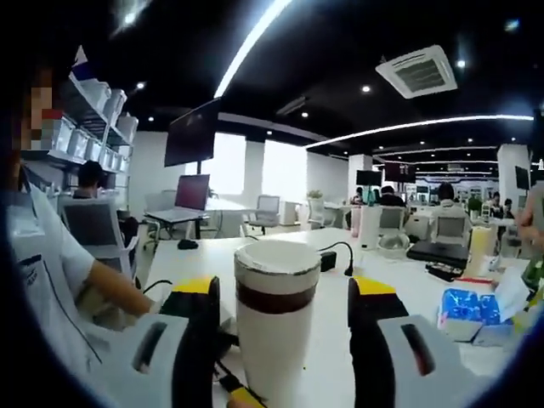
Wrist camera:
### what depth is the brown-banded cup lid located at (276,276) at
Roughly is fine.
96 millimeters.

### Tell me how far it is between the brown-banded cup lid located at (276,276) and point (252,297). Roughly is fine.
24 millimeters.

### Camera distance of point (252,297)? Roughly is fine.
99 millimeters.

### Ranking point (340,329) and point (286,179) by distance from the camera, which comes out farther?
Point (286,179).

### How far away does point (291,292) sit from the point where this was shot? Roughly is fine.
97 millimeters.

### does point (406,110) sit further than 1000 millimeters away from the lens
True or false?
True.

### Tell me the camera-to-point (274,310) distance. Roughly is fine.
97 millimeters.

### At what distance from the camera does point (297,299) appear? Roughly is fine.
100 millimeters.

